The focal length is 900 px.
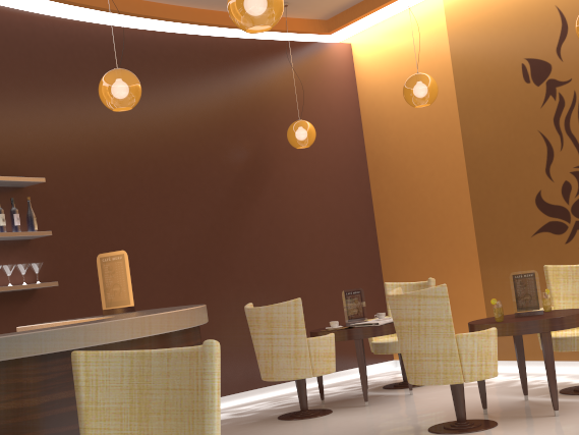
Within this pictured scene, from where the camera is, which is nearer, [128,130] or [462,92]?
[128,130]

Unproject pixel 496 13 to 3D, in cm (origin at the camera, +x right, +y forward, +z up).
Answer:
(197, 882, 194)

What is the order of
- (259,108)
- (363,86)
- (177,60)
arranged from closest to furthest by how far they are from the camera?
(177,60)
(259,108)
(363,86)

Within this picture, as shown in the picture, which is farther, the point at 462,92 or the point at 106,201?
the point at 462,92

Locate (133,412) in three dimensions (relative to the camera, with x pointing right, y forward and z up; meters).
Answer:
(-0.59, 3.34, -0.73)

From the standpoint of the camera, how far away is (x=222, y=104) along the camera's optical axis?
9456mm

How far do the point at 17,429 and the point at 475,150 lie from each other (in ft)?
20.9

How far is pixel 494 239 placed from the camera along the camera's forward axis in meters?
9.02

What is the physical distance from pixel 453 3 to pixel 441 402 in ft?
13.5

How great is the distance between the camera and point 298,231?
32.3 ft

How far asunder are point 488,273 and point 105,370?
633 cm

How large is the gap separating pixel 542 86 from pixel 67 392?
233 inches

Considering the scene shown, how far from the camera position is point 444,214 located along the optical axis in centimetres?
957

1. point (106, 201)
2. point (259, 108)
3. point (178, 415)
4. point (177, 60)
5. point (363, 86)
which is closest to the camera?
point (178, 415)

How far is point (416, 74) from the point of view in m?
7.79

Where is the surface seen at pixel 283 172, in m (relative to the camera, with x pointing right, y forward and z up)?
(-0.07, 9.83, 0.48)

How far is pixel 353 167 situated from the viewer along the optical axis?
10412 mm

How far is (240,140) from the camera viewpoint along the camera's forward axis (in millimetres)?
9537

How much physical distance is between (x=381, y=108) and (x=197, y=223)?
264cm

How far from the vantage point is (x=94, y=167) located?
27.0 feet

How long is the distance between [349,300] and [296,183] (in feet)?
6.59

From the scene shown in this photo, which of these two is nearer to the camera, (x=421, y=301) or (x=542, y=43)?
(x=421, y=301)

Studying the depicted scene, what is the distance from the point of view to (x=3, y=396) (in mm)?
3725
